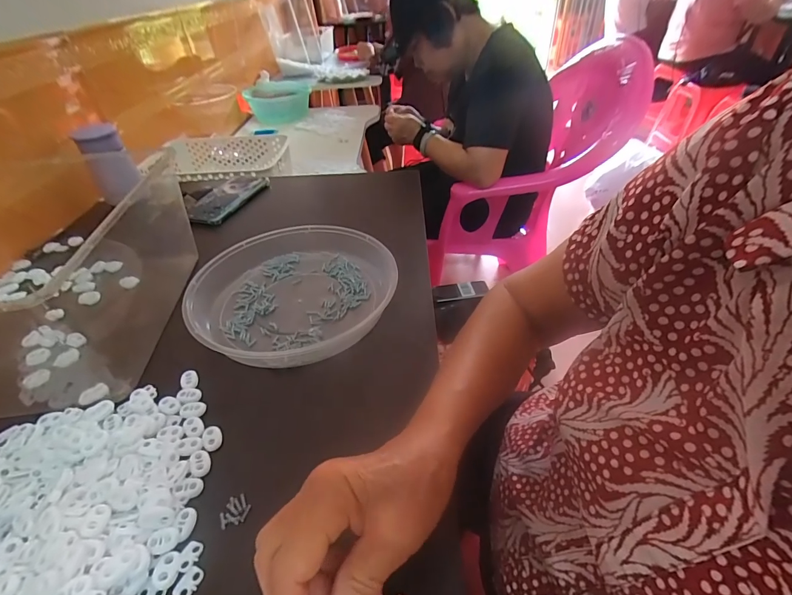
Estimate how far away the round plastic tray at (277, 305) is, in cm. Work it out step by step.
Edges: (182, 319), (398, 275)
Physical size ≈ 25.8 cm
Size in the image = √((398 − 182)² + (319 − 275)²) = 220 px
Focal length ≈ 390 px
Depth = focal length × physical size ÷ size in the image = 390 × 25.8 ÷ 220 = 45.7 cm
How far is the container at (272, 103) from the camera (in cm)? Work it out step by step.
Edges: (242, 94), (310, 93)
Physical size ≈ 26.3 cm
Size in the image = √((310 − 242)² + (94 − 93)²) = 68 px
Depth = focal length × physical size ÷ size in the image = 390 × 26.3 ÷ 68 = 150.8 cm
